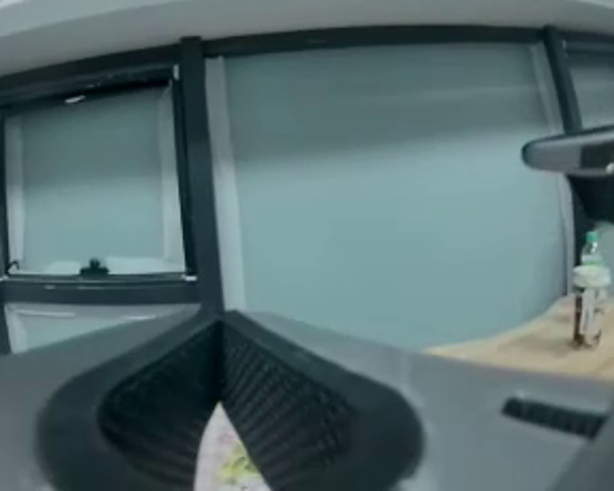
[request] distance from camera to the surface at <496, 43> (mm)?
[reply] About 1238mm from the camera.
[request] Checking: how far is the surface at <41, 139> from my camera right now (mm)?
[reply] The camera is 929mm from the surface at <41, 139>.
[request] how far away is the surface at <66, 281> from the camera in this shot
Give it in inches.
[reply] 39.1in.
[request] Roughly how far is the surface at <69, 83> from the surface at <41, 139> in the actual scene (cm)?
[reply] The distance is about 26.7cm.
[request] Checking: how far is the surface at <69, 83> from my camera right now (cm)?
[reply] Estimated at 85.3cm.
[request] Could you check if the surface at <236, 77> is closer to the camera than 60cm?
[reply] nope
